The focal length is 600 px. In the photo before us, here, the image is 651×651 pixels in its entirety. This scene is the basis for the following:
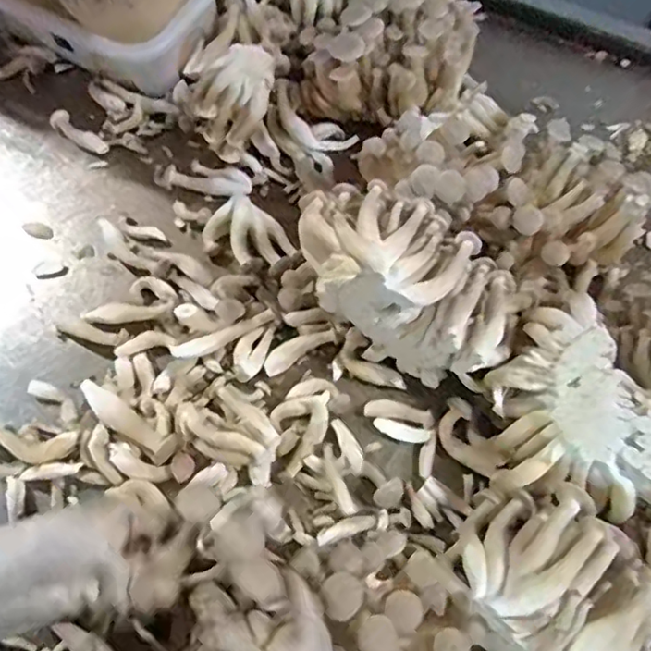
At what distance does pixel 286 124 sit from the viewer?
64.3 centimetres

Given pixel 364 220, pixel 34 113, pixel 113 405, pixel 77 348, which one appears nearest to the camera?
pixel 364 220

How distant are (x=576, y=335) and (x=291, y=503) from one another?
272mm

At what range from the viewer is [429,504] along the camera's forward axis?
50.4cm

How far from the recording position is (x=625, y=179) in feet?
1.72

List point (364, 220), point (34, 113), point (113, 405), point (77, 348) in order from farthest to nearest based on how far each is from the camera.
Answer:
point (34, 113) > point (77, 348) > point (113, 405) > point (364, 220)

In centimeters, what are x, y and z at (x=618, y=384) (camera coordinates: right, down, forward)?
(21.9, 4.4, 44.6)

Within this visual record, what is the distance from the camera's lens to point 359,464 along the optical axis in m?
0.51

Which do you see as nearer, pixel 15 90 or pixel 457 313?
pixel 457 313

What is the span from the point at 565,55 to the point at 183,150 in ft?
1.60

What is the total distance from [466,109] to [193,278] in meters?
0.36

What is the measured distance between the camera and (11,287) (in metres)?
0.60

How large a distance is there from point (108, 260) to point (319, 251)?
0.877 ft

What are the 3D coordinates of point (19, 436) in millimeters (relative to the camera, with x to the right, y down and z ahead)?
(-269, 98, 524)

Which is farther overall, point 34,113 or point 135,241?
point 34,113

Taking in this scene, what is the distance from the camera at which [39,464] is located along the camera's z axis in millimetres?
509

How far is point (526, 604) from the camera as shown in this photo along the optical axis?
1.284 feet

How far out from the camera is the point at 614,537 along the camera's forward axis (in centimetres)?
41.7

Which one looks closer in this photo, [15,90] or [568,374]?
[568,374]

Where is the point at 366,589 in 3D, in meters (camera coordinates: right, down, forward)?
(0.027, 0.174, 0.393)

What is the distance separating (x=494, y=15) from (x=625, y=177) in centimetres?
34.3

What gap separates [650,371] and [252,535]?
14.01 inches

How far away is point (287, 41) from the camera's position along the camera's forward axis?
26.31 inches
